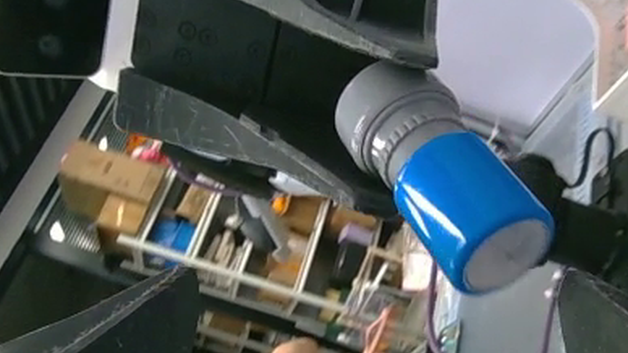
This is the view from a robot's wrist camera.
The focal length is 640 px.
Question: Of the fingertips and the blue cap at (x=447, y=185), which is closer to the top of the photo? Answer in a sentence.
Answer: The blue cap at (x=447, y=185) is closer to the top edge than the fingertips.

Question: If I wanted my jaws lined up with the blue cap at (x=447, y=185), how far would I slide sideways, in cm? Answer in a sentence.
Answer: The left/right displacement of the blue cap at (x=447, y=185) relative to the tool tip is 1.6 cm right.

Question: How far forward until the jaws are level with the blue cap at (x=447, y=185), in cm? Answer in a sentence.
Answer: The forward offset of the blue cap at (x=447, y=185) from the gripper's fingertips along the approach axis is 1.0 cm.

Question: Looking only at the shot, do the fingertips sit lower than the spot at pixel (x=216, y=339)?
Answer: No.

